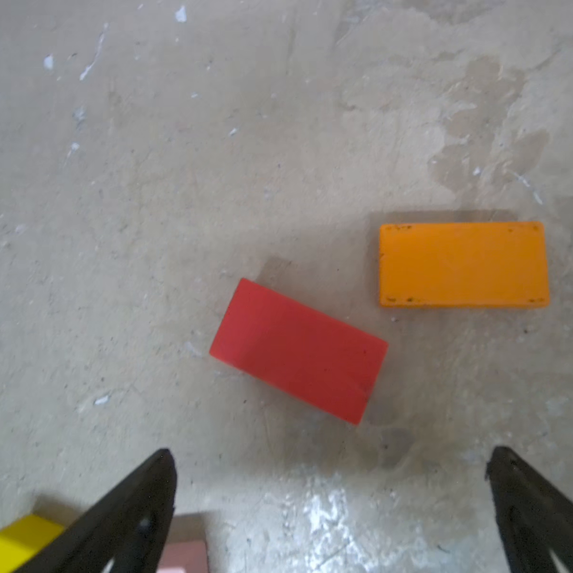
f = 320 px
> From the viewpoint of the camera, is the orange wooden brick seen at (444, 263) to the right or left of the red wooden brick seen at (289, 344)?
Right
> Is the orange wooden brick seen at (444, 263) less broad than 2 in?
Yes
